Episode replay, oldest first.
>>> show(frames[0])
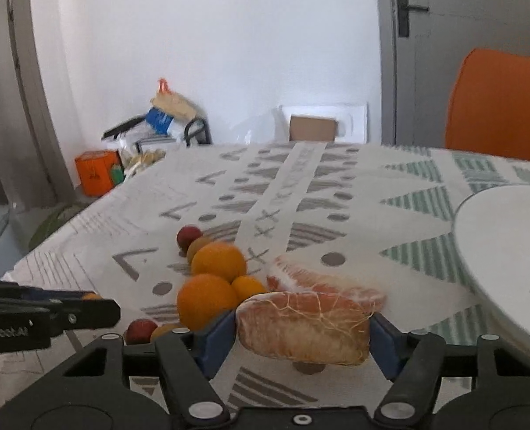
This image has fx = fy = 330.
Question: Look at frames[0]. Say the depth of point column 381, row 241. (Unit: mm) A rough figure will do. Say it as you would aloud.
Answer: two hundred forty-nine millimetres

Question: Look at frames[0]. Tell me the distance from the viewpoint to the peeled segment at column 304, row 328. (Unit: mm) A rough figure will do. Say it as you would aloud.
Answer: one hundred twenty-six millimetres

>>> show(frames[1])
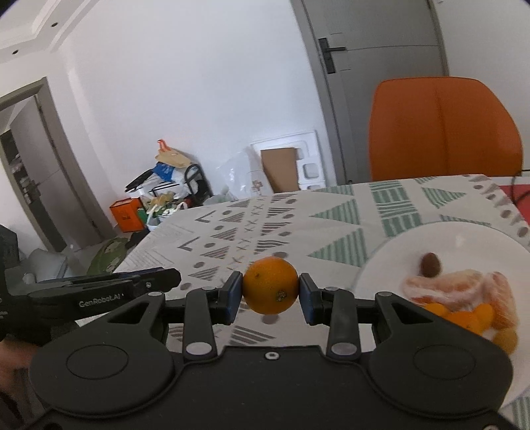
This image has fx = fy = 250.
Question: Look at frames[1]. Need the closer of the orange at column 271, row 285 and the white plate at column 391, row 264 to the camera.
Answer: the orange

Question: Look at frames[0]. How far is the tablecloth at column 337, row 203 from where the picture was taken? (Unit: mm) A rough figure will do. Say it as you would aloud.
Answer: three hundred eight millimetres

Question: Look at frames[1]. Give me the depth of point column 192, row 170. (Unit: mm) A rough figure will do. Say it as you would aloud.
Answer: one thousand seven hundred ninety-seven millimetres

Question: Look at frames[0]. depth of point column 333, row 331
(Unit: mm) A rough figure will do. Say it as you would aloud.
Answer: one hundred twenty-three millimetres

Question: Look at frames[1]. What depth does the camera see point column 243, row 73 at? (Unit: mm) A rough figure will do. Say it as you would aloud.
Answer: one thousand four hundred eight millimetres

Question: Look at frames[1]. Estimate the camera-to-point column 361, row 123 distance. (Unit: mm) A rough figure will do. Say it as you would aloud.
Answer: one thousand four hundred thirteen millimetres

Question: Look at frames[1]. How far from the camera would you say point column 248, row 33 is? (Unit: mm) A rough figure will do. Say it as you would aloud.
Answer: one thousand two hundred thirty-nine millimetres

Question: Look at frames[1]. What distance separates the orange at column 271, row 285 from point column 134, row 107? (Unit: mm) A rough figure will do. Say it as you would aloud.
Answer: two thousand one hundred seventy-nine millimetres

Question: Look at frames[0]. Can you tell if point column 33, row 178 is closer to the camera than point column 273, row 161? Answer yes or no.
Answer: no

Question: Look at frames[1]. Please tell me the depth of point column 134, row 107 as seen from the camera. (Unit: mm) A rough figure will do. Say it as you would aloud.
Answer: one thousand six hundred ninety-four millimetres

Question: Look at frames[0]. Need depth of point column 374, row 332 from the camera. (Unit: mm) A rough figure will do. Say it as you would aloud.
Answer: one hundred fourteen millimetres

